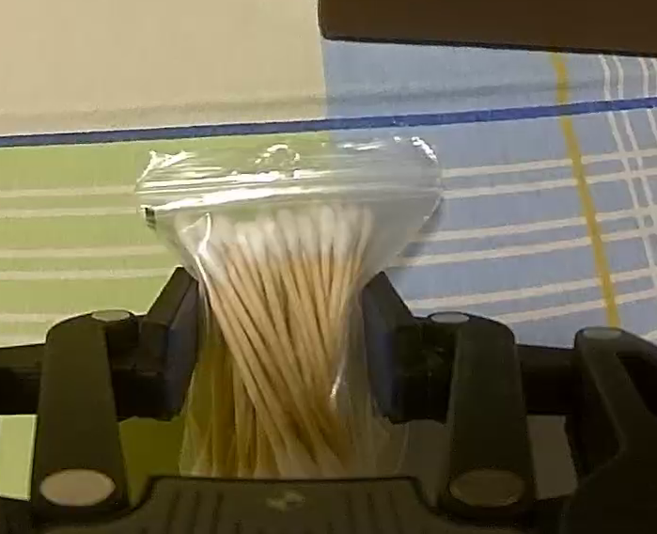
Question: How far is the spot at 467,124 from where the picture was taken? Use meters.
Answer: 0.191 meters

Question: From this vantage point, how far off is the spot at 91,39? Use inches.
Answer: 7.5 inches

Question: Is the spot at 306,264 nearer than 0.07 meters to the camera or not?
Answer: no

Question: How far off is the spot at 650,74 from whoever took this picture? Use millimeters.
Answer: 199 millimeters

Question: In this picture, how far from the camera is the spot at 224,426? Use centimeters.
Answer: 14.6 centimeters

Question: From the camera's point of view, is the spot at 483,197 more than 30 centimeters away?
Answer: no

